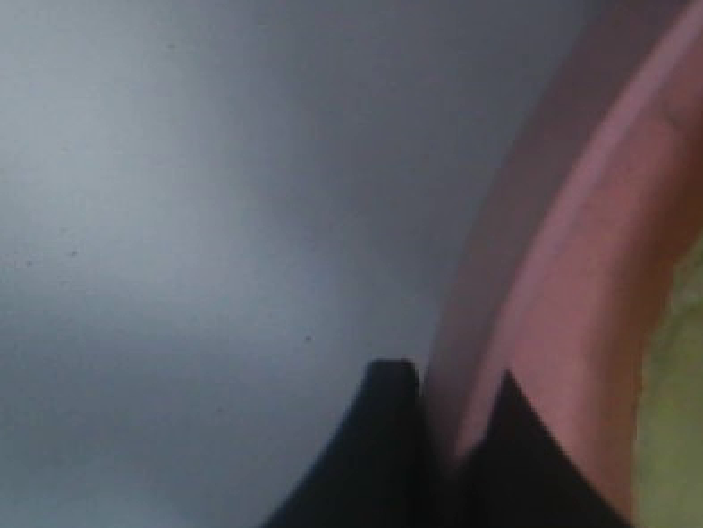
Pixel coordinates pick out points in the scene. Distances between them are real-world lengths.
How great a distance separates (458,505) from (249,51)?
0.136 m

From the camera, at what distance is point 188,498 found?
24.1cm

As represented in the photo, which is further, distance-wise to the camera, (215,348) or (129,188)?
(215,348)

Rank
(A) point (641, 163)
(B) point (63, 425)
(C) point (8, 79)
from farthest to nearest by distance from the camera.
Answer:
(B) point (63, 425)
(C) point (8, 79)
(A) point (641, 163)

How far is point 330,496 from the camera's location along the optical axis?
0.084m

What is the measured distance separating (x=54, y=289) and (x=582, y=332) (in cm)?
12.8

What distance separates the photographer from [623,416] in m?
0.132

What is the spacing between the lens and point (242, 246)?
22.1cm

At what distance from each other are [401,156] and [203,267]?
57 mm

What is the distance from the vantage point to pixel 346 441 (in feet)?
0.310

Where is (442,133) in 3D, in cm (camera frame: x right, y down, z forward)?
(2.4, -3.4, 23.3)

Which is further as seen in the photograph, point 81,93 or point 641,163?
point 81,93

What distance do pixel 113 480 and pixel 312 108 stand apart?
0.103m

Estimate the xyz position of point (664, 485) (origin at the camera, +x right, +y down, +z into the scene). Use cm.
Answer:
(4.5, 3.2, 12.8)

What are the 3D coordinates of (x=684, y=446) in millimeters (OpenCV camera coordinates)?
(47, 26, 126)

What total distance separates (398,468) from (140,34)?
13.5 cm

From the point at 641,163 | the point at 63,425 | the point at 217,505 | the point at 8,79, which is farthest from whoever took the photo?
the point at 217,505

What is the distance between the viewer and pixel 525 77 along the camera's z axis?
23.8cm

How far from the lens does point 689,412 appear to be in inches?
4.91

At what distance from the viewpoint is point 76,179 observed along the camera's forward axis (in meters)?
0.200

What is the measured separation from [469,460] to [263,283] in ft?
0.457

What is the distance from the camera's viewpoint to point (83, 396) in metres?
0.219
